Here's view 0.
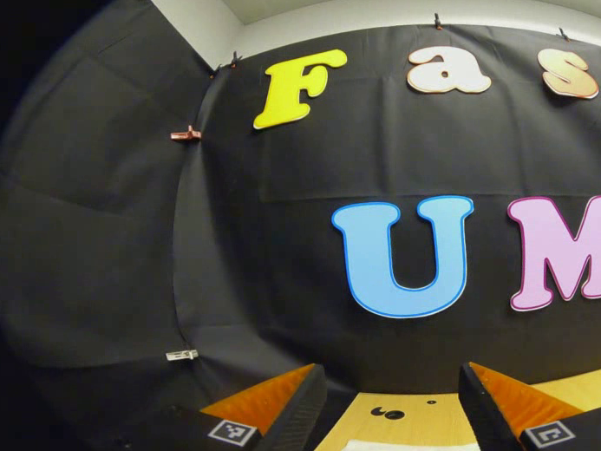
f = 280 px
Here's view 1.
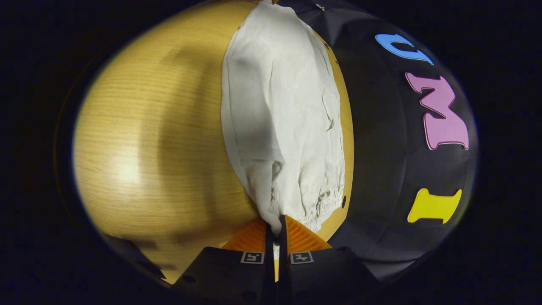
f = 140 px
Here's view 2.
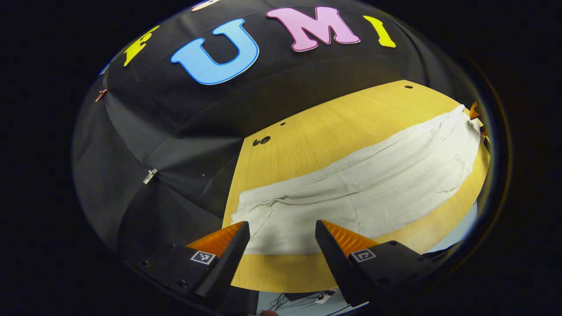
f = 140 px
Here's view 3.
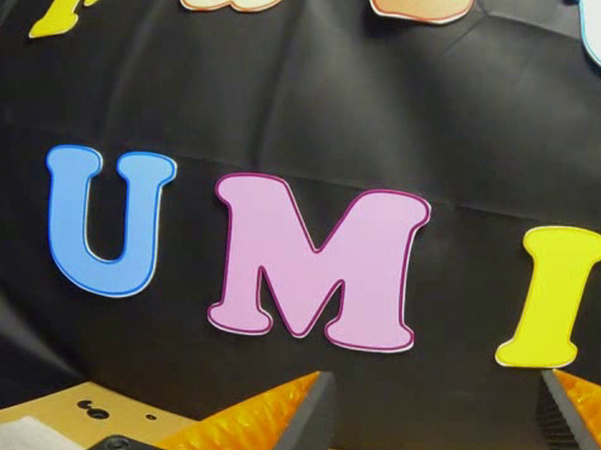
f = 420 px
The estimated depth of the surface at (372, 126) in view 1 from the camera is 0.486 m.
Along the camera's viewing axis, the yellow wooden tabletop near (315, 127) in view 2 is 0.496 m out.
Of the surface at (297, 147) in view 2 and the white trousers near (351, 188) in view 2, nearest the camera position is the white trousers near (351, 188) in view 2.
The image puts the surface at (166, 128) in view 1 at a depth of 0.072 m.
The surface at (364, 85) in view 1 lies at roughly 0.450 m from the camera.
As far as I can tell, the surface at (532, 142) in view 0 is 0.497 m from the camera.
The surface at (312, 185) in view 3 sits 0.705 m from the camera.
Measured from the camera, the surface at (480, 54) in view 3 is 0.654 m away.
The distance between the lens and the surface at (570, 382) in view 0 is 0.397 m.
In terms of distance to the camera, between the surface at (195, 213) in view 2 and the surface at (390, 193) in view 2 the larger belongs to the surface at (195, 213) in view 2.
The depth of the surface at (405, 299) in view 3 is 0.692 m.
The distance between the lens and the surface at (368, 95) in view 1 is 0.455 m.
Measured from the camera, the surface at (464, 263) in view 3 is 0.672 m away.
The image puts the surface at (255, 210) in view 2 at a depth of 0.325 m.
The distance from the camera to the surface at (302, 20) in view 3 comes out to 0.702 m.
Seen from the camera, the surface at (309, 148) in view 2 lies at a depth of 0.430 m.
